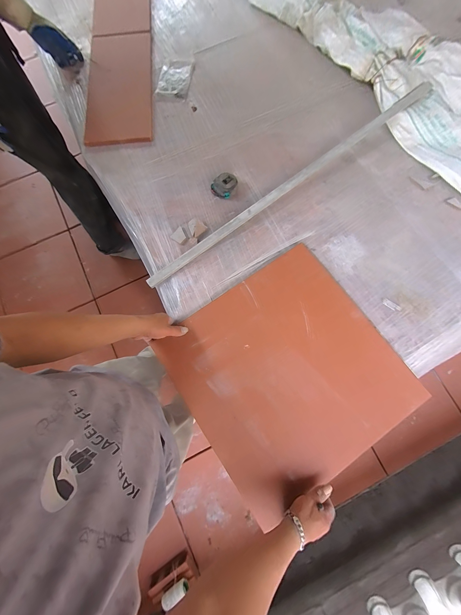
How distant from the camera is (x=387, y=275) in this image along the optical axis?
25.47 inches

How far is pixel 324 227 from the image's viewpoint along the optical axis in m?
0.686

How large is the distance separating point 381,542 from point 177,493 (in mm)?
997

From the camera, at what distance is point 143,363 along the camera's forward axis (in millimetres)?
757

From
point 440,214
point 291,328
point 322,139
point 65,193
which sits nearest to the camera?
point 291,328

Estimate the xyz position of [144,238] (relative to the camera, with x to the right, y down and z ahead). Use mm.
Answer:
(-252, -203, 690)

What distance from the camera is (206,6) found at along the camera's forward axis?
0.866m

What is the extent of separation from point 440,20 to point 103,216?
151.7 cm

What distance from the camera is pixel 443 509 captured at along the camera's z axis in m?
1.120

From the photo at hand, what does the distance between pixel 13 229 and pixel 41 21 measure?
116.6cm

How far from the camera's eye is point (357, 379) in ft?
1.836

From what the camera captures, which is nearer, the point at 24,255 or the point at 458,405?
the point at 458,405

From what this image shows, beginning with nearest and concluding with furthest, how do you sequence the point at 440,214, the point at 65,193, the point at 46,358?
the point at 46,358 < the point at 440,214 < the point at 65,193

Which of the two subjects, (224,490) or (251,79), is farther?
(224,490)

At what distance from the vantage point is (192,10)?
861 millimetres

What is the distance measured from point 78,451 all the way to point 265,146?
87.2 cm

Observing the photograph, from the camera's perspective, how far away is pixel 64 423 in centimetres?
23.6

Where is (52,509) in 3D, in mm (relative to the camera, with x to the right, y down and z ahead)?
(-145, 164, 192)

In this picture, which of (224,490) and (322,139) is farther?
(224,490)

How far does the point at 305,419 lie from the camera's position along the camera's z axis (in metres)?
0.550

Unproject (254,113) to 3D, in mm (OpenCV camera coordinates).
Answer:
(81, -645, 781)

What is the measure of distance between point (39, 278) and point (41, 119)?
3.054 feet

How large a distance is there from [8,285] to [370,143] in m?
1.998
